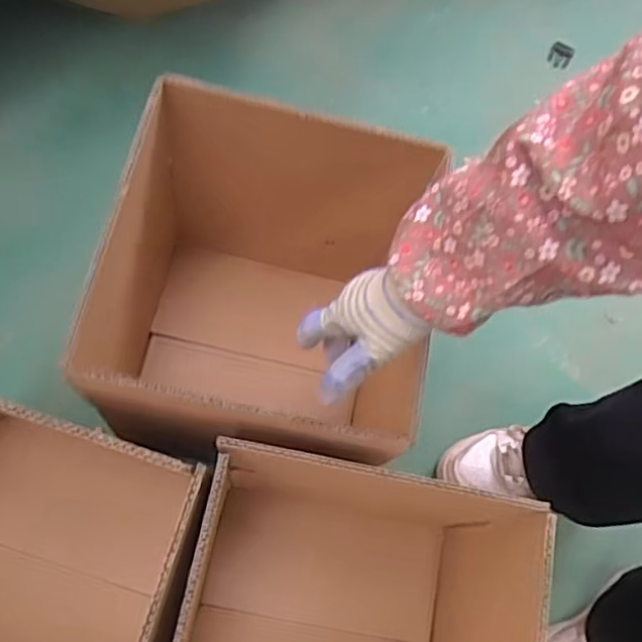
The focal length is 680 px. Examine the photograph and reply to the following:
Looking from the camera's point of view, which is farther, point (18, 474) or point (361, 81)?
point (361, 81)

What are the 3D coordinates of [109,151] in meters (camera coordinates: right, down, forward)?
(-0.322, -0.258, 1.038)

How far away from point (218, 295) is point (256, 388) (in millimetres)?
142

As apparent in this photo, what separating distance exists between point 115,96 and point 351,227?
0.445 m

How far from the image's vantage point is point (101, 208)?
1034 millimetres

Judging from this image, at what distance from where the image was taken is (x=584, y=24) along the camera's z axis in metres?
1.215

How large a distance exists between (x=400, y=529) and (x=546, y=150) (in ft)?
1.985

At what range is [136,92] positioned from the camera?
103.0 cm

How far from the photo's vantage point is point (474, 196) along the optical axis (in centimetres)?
39.2

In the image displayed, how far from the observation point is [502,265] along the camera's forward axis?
1.271 ft

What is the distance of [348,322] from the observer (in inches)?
19.42

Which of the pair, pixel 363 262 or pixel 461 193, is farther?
pixel 363 262

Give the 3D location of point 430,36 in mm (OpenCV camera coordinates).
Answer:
(190, -492, 1180)

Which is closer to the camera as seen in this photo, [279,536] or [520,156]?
[520,156]

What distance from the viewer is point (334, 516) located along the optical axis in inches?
33.26

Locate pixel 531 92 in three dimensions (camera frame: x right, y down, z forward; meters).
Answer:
(0.361, -0.392, 1.168)

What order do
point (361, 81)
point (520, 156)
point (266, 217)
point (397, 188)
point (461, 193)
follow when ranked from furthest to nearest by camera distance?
point (361, 81), point (266, 217), point (397, 188), point (461, 193), point (520, 156)

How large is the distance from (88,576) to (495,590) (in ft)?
1.548

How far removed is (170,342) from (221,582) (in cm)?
30.5

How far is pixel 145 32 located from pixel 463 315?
2.635ft

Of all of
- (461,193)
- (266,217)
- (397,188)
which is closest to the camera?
(461,193)

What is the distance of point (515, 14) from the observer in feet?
3.974

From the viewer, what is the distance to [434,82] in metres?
1.152
